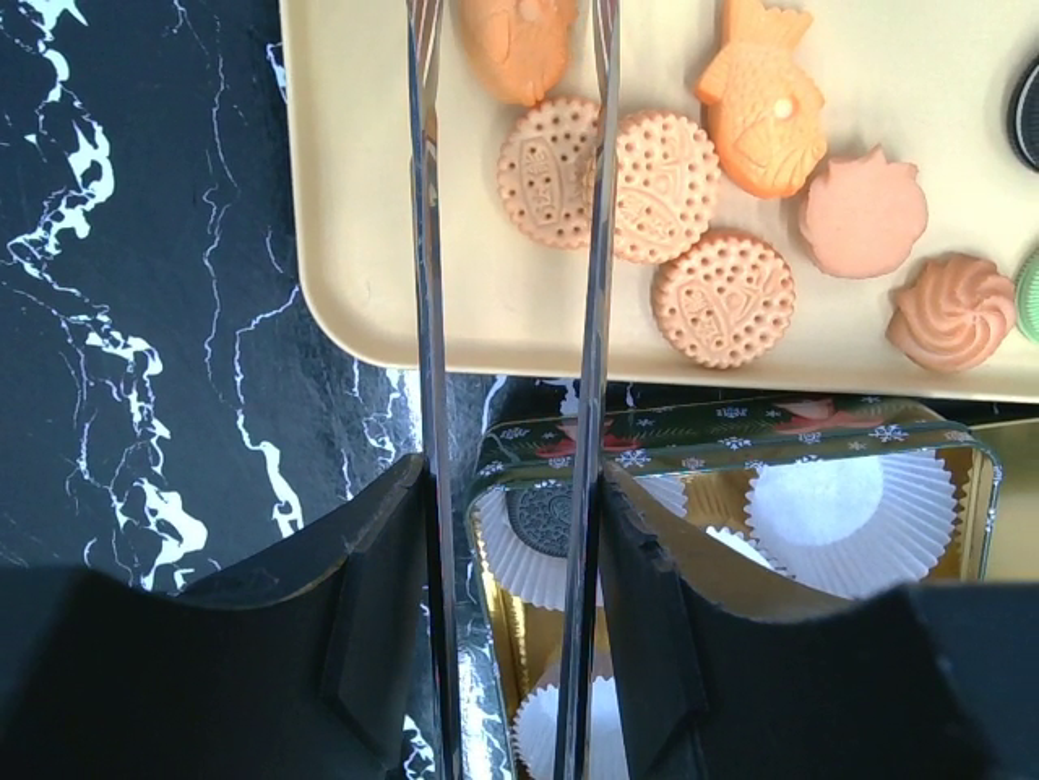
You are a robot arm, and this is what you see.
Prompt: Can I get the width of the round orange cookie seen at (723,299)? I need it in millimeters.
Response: I'd say 47 mm.

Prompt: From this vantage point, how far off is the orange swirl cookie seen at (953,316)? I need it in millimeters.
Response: The camera is 215 mm from the orange swirl cookie seen at (953,316).

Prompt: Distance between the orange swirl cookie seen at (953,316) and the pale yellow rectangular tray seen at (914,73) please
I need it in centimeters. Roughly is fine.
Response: 8 cm

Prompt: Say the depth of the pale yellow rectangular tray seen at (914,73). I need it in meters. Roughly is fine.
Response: I'd estimate 0.20 m.

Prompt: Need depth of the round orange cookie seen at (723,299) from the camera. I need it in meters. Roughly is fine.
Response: Its depth is about 0.22 m.

